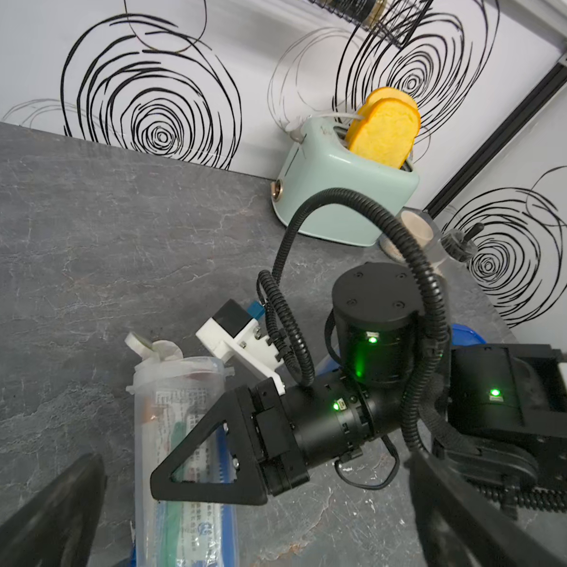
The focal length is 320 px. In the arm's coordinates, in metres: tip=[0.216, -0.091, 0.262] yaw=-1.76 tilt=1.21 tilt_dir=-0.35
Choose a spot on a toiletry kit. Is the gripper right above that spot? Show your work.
Toiletry kit: at (187, 525)
Spot straight below the gripper: (159, 527)
Gap right in the picture ≈ 0.016 m
Gap up in the picture ≈ 0.001 m
Picture right, in the arm's axes = (cos(yaw), sin(yaw)) = (cos(-1.76), sin(-1.76)) = (-0.188, -0.982)
Picture up, in the arm's axes = (-sin(yaw), cos(yaw)) = (0.982, -0.188)
Move = gap right × picture right + gap up × picture up = 0.016 × (-0.188, -0.982) + 0.001 × (0.982, -0.188) = (-0.002, -0.016) m
Target = tip + move = (0.216, -0.091) + (-0.002, -0.016) = (0.214, -0.107) m
Distance to move = √((-0.002)² + (-0.016)²) = 0.016 m
Lined up (within 0.02 m)? 0.016 < 0.02, so yes
